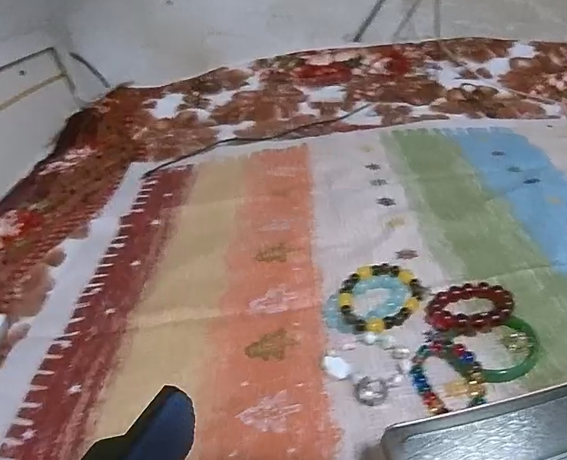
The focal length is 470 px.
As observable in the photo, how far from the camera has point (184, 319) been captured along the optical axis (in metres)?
0.419

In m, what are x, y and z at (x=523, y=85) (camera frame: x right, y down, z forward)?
(0.505, -0.325, 0.895)

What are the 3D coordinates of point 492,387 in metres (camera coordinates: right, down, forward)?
(0.141, 0.108, 0.287)

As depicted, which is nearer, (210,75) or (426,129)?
(426,129)

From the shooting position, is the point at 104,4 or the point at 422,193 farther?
the point at 104,4

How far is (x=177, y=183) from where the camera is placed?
2.336ft

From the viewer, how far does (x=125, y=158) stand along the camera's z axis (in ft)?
2.756

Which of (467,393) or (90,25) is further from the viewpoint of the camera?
(90,25)

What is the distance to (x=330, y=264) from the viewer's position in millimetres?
454

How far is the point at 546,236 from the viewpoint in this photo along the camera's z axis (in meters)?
0.433

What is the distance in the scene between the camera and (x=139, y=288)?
0.479 m

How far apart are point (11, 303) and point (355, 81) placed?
810 mm

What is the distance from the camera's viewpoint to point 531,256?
1.348 feet

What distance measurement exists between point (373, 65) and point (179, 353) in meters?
0.876

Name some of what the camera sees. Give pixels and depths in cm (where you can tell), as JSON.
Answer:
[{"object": "green bangle", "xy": [511, 358]}, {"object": "red bead bracelet", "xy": [470, 306]}, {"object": "floral blanket", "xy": [453, 93], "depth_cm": 90.4}, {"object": "yellow-and-dark bead bracelet", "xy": [380, 298]}, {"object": "multicolour bead strand", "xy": [442, 373]}]

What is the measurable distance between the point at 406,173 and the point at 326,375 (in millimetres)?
364

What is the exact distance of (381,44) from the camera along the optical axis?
1086mm

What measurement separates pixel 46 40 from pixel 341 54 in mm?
785
